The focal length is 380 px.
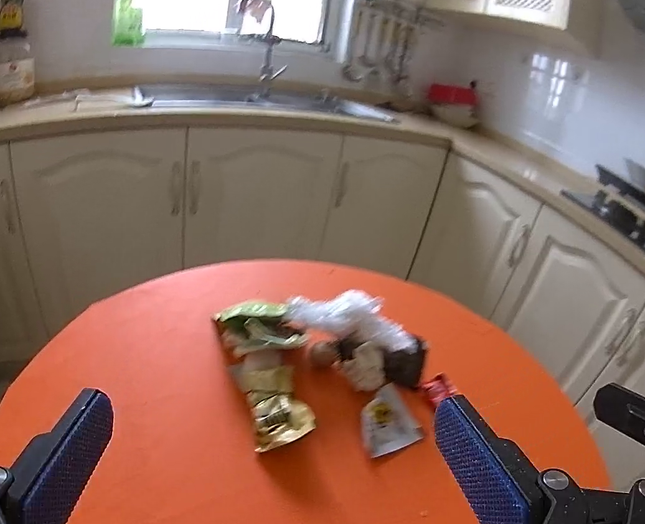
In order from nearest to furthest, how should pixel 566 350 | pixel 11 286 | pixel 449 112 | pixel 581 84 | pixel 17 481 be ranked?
pixel 17 481
pixel 11 286
pixel 566 350
pixel 581 84
pixel 449 112

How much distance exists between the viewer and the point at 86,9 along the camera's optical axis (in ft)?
3.453

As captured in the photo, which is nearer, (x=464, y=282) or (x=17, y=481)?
(x=17, y=481)

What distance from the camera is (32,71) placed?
0.984 metres

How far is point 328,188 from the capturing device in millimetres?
1322

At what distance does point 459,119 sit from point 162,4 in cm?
148.7

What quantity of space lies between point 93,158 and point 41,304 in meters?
0.503

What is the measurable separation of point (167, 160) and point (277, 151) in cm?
33.0

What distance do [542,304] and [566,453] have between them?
3.163 ft

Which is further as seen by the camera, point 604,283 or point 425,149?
point 425,149

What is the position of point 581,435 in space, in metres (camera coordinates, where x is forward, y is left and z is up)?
(0.359, -0.307, -0.190)

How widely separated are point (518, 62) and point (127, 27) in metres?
1.740

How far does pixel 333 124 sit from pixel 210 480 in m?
1.119

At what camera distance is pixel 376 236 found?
60.79 inches

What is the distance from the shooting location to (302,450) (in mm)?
302

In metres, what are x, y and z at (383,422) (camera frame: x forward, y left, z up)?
(0.335, -0.058, -0.142)

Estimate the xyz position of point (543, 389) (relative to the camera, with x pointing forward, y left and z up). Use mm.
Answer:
(416, -274, -148)

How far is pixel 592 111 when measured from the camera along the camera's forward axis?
1.342 metres

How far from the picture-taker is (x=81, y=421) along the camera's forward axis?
87mm

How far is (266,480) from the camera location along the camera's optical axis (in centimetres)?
27.1

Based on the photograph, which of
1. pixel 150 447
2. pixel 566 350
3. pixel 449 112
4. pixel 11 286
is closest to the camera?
pixel 150 447

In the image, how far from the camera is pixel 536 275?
119.3 cm

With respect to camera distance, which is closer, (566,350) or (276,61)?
(566,350)
